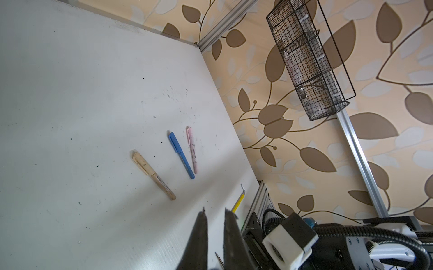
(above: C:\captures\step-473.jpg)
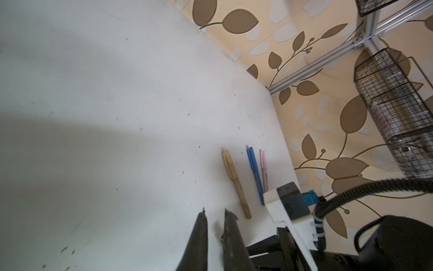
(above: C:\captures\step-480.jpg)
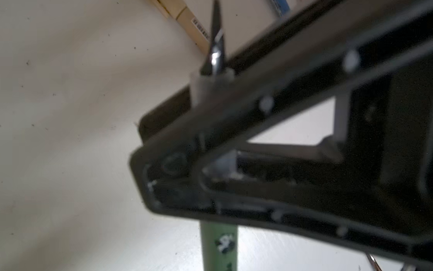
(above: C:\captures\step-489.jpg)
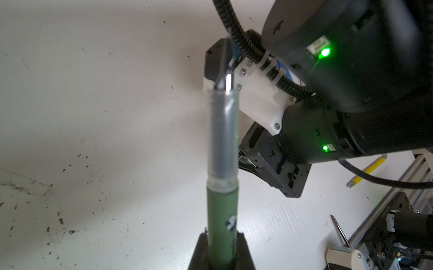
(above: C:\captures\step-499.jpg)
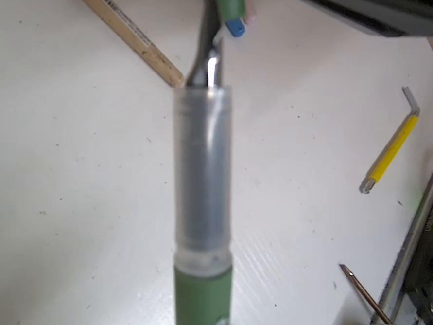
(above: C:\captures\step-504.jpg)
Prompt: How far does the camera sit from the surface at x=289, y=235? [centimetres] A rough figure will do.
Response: From the viewpoint of this photo, the surface at x=289, y=235 is 25 cm away.

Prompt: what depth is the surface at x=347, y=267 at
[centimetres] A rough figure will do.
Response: Along the camera's viewing axis, the surface at x=347, y=267 is 27 cm out.

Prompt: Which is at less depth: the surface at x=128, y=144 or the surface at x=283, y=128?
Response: Weighing the surface at x=128, y=144 against the surface at x=283, y=128 for camera distance, the nearer is the surface at x=128, y=144.

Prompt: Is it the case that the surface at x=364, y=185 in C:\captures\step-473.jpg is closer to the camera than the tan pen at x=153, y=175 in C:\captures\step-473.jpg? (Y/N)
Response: N

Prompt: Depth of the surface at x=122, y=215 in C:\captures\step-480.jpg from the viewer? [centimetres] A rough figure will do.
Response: In camera coordinates, the surface at x=122, y=215 in C:\captures\step-480.jpg has a depth of 15 cm.

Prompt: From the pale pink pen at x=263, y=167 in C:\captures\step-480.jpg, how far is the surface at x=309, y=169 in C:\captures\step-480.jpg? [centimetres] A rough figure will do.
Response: Measured in 3D, the distance from the pale pink pen at x=263, y=167 in C:\captures\step-480.jpg to the surface at x=309, y=169 in C:\captures\step-480.jpg is 40 cm.

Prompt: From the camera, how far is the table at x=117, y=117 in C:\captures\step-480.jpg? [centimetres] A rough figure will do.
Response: The distance between the camera and the table at x=117, y=117 in C:\captures\step-480.jpg comes out to 18 cm.

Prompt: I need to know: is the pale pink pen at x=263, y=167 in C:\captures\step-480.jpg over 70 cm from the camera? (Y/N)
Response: N

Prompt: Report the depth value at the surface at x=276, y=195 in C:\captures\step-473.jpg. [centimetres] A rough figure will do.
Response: From the look of it, the surface at x=276, y=195 in C:\captures\step-473.jpg is 80 cm from the camera.

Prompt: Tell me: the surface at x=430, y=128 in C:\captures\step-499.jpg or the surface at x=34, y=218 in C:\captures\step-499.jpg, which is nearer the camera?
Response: For the surface at x=430, y=128 in C:\captures\step-499.jpg versus the surface at x=34, y=218 in C:\captures\step-499.jpg, closer to the camera is the surface at x=430, y=128 in C:\captures\step-499.jpg.

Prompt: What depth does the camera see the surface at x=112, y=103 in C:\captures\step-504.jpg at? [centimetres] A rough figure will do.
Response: The surface at x=112, y=103 in C:\captures\step-504.jpg appears at a camera distance of 19 cm.

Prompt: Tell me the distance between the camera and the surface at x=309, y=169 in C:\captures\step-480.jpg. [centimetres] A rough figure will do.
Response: The surface at x=309, y=169 in C:\captures\step-480.jpg lies at roughly 69 cm from the camera.

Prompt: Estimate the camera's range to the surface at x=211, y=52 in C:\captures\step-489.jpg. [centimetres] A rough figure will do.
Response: The distance between the lens and the surface at x=211, y=52 in C:\captures\step-489.jpg is 6 cm.

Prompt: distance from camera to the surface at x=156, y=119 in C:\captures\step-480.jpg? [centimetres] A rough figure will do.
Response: The surface at x=156, y=119 in C:\captures\step-480.jpg appears at a camera distance of 22 cm.

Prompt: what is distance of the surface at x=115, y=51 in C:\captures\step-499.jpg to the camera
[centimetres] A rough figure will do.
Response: In camera coordinates, the surface at x=115, y=51 in C:\captures\step-499.jpg has a depth of 24 cm.

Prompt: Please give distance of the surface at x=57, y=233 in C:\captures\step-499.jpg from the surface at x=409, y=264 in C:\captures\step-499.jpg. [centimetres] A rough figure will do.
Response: From the surface at x=57, y=233 in C:\captures\step-499.jpg to the surface at x=409, y=264 in C:\captures\step-499.jpg it is 61 cm.

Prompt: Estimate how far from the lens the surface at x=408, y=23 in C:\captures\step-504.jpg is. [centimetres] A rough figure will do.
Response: The distance between the lens and the surface at x=408, y=23 in C:\captures\step-504.jpg is 10 cm.

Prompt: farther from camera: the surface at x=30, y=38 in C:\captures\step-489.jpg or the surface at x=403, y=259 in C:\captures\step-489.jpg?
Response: Checking the surface at x=30, y=38 in C:\captures\step-489.jpg against the surface at x=403, y=259 in C:\captures\step-489.jpg, the farther from the camera turns out to be the surface at x=30, y=38 in C:\captures\step-489.jpg.

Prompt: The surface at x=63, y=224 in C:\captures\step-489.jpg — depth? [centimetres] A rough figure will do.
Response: The surface at x=63, y=224 in C:\captures\step-489.jpg appears at a camera distance of 14 cm.

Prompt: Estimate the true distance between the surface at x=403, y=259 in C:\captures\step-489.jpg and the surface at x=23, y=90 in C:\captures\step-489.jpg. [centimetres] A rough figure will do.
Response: The 3D distance between the surface at x=403, y=259 in C:\captures\step-489.jpg and the surface at x=23, y=90 in C:\captures\step-489.jpg comes to 18 cm.

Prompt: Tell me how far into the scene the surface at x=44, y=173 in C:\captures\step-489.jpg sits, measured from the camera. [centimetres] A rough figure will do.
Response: The surface at x=44, y=173 in C:\captures\step-489.jpg sits 14 cm from the camera.

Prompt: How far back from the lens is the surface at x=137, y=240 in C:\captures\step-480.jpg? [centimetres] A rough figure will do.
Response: The surface at x=137, y=240 in C:\captures\step-480.jpg has a depth from the camera of 16 cm.

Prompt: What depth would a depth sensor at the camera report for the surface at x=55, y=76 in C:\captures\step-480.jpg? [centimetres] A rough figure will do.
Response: The distance between the camera and the surface at x=55, y=76 in C:\captures\step-480.jpg comes out to 15 cm.

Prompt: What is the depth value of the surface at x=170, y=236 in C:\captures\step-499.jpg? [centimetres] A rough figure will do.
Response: From the lens, the surface at x=170, y=236 in C:\captures\step-499.jpg is about 20 cm away.

